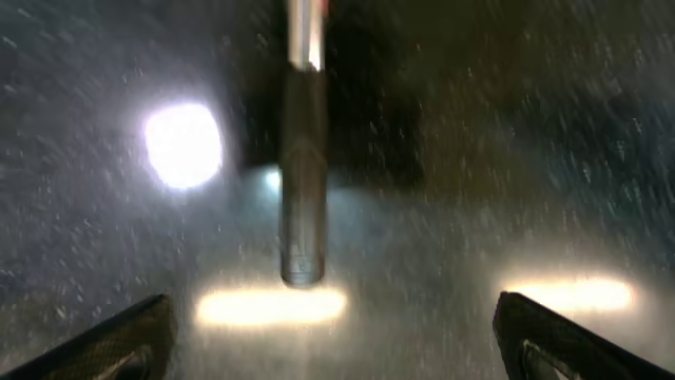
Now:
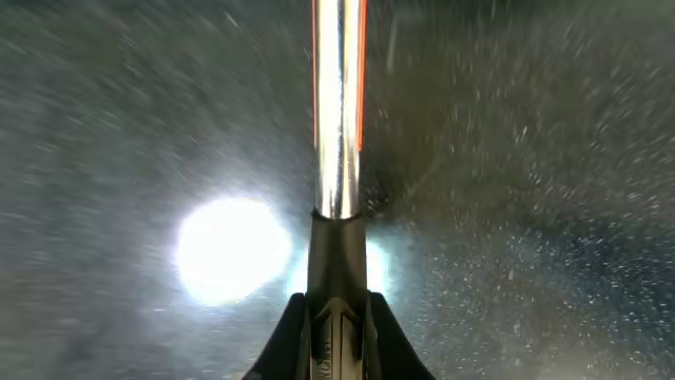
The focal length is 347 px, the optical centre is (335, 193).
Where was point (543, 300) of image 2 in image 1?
[521, 176]
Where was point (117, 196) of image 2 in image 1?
out of view
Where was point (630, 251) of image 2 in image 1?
[646, 100]
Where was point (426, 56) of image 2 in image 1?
out of view
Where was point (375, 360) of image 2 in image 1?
on the gripper
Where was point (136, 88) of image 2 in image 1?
out of view
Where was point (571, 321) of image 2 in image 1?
[554, 200]
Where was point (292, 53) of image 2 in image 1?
out of view
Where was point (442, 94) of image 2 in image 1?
out of view
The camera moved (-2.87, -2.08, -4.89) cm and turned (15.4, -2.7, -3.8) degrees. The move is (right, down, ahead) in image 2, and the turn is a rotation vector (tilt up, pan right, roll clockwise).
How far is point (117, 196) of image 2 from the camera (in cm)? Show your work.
Match in image 1: out of view, so can't triangulate
Depth by eye ≈ 16.2 cm
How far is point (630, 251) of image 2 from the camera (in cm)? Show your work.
Match in image 1: (646, 100)
Lens distortion: small
With the camera's turn undone = (646, 100) rotated by (-15.4, 2.7, 3.8) degrees = (670, 215)
Parallax in x = 670 − 630 = 40 px
Pixels from centre = 670 − 335 = 335 px
Depth = (focal length × move right − pixels from centre × move ahead) ÷ parallax = (347 × (-2.87) − 335 × (-4.89)) ÷ 40 = (-995.89 − (-1638.15)) ÷ 40 = 642.26 ÷ 40 = 16.1 cm
